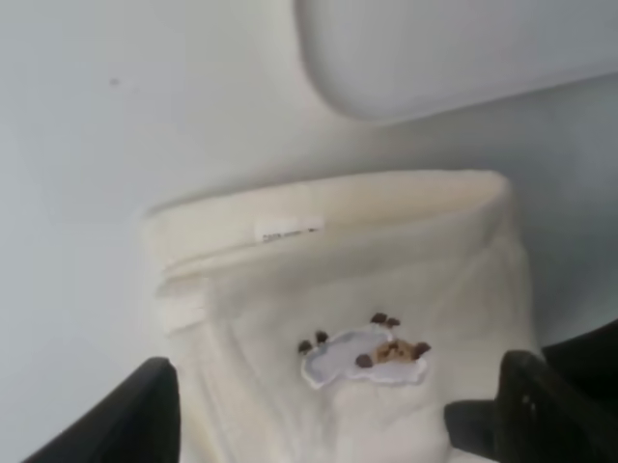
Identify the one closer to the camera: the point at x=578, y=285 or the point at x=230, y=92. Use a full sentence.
Between the point at x=230, y=92 and the point at x=578, y=285, the nearer to the camera turns out to be the point at x=230, y=92.
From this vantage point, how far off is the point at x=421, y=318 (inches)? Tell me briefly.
The depth of the point at x=421, y=318 is 9.0 inches.
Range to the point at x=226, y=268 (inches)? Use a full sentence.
The point at x=226, y=268 appears at a camera distance of 8.5 inches.
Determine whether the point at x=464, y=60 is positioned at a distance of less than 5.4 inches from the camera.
No.
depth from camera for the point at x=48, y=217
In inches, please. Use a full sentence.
Seen from the camera, the point at x=48, y=217 lies at a depth of 8.3 inches.
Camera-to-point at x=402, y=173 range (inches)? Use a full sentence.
The photo places the point at x=402, y=173 at a depth of 9.2 inches.
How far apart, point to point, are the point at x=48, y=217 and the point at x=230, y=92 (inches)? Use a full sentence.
A string stretched from the point at x=48, y=217 to the point at x=230, y=92 would measure 3.1 inches.
